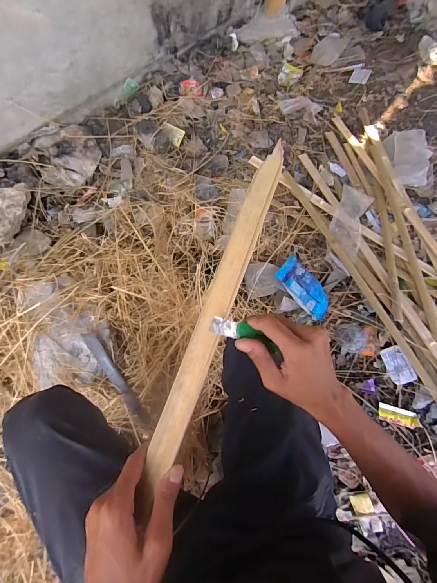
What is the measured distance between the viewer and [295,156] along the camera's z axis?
115.2cm

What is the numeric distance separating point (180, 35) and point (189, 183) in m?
0.626

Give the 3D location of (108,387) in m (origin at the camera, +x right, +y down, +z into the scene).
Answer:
(-0.270, 0.236, 0.765)

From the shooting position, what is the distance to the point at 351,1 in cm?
146.6

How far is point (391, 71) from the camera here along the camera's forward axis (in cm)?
128.0

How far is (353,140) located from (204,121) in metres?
0.562

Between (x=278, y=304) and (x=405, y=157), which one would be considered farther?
(x=405, y=157)

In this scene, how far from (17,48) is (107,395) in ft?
3.119

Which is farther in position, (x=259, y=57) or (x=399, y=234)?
(x=259, y=57)

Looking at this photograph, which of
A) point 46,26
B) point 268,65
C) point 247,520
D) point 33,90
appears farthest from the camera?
point 268,65

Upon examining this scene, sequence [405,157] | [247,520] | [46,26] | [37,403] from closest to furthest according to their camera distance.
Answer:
[37,403] → [247,520] → [46,26] → [405,157]

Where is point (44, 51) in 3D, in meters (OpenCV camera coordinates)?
(-0.502, -0.690, 0.899)

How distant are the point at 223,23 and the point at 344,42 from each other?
1.738 feet

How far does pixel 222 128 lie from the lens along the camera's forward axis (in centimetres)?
120.2

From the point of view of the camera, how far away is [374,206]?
3.511 feet

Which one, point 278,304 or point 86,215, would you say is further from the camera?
point 86,215

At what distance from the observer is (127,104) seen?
1186mm

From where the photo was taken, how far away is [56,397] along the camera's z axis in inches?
17.36

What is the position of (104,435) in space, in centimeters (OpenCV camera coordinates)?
(-17.8, 22.3, 48.6)

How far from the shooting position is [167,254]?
88.3cm

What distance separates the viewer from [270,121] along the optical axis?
121.5 cm

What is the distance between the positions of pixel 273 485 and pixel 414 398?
0.616m

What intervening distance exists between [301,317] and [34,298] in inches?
28.97
